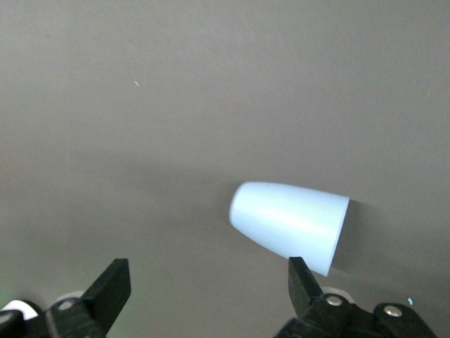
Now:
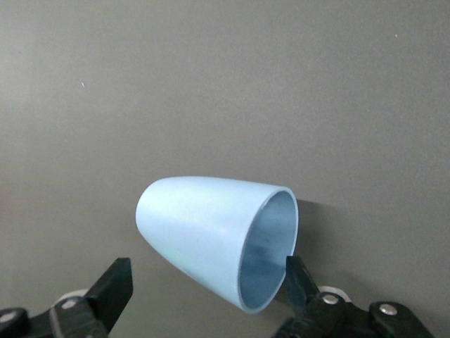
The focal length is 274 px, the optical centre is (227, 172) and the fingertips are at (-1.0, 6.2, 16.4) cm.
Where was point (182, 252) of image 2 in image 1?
[283, 244]
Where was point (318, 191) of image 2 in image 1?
[366, 194]
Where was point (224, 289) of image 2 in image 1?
[319, 266]
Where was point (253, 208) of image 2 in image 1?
[338, 216]
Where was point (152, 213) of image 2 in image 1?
[251, 215]
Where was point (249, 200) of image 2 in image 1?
[333, 210]
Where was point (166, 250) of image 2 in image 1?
[270, 242]
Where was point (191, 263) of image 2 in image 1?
[292, 251]
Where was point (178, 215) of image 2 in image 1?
[277, 219]
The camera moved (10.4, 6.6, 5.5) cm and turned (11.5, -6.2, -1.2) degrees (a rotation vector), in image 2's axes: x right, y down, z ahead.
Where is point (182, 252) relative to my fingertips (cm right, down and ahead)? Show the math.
Same point in image 1: (283, 244)
Lens distortion: small
With the camera's turn undone = (283, 244) rotated by (-11.5, 6.2, 1.2) degrees = (318, 312)
Parallax in x = 318 - 182 = 136 px
Pixels from centre = 318 - 227 = 91 px
Depth = (focal length * move right - pixels from centre * move ahead) / parallax = (274 * 10.4 - 91 * 5.5) / 136 = (2849.6 - 500.5) / 136 = 2349.1 / 136 = 17.3 cm
Right of the camera = (x - centre x) * depth / focal length = (182 - 227) * 17.3 / 274 = -2.8 cm
Down from the camera = (y - centre y) * depth / focal length = (252 - 172) * 17.3 / 274 = 5.1 cm
Offset = (right, down, depth) - fingertips = (-2.8, 5.1, 17.3) - (-1.0, 6.2, 16.4) = (-1.8, -1.1, 0.9) cm
Between the fingers? maybe
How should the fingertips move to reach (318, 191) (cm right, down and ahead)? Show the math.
Same point in image 1: (366, 194)
Lens distortion: small
With the camera's turn undone = (366, 194) rotated by (-11.5, 6.2, 1.2) degrees = (411, 258)
Parallax in x = 411 - 318 = 93 px
Pixels from centre = 411 - 227 = 184 px
Depth = (focal length * move right - pixels from centre * move ahead) / parallax = (274 * 10.4 - 184 * 5.5) / 93 = (2849.6 - 1012) / 93 = 1837.6 / 93 = 19.8 cm
Right of the camera = (x - centre x) * depth / focal length = (318 - 227) * 19.8 / 274 = 6.6 cm
Down from the camera = (y - centre y) * depth / focal length = (191 - 172) * 19.8 / 274 = 1.4 cm
Offset = (right, down, depth) - fingertips = (6.6, 1.4, 19.8) - (-1.0, 6.2, 16.4) = (7.6, -4.8, 3.4) cm
Between the fingers? no
